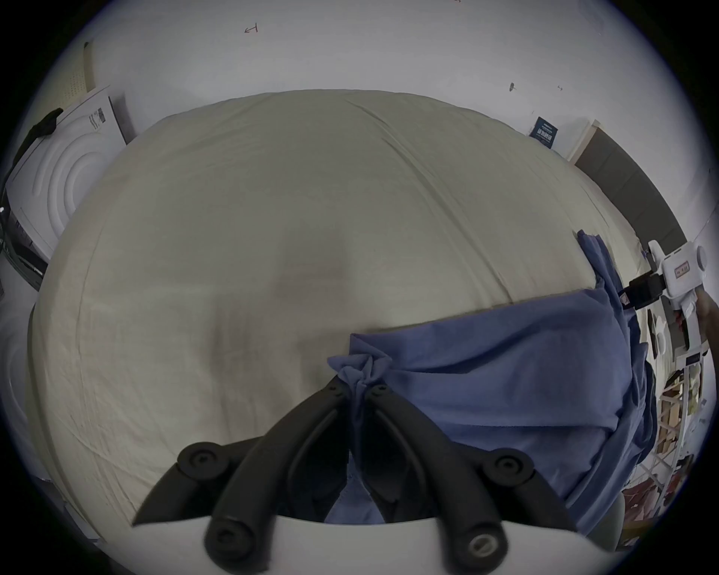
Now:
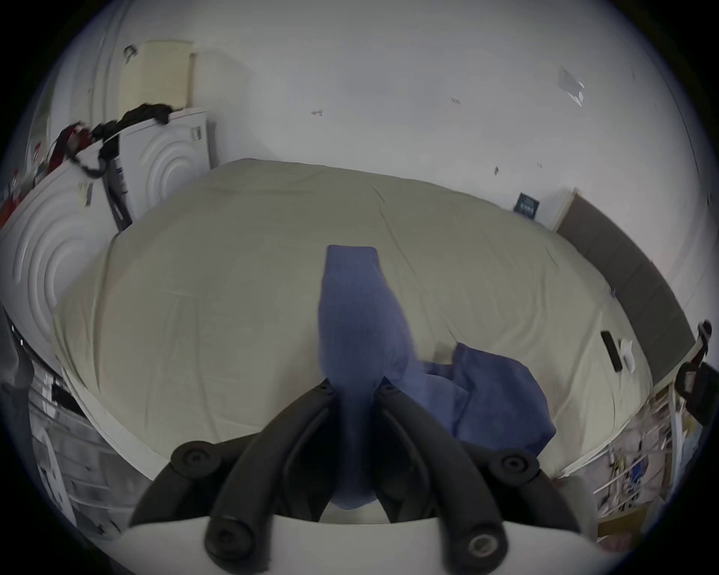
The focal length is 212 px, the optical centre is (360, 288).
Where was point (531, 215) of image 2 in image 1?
[548, 143]
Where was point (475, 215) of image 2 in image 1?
[508, 144]
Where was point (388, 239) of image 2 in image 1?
[424, 207]
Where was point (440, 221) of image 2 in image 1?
[481, 156]
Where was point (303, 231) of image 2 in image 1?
[218, 231]
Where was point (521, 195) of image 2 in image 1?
[539, 120]
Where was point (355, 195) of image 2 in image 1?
[325, 119]
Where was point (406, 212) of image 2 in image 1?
[424, 139]
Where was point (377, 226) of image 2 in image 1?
[388, 175]
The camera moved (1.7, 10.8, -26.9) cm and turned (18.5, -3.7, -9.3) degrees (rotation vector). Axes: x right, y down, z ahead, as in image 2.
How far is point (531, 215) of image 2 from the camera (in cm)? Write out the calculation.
Same point in image 1: (548, 143)
Lens distortion: too large to triangulate
Estimated depth ≈ 101.0 cm
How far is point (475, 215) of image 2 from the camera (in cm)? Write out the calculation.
Same point in image 1: (508, 144)
Lens distortion: too large to triangulate
Estimated depth ≈ 71.3 cm
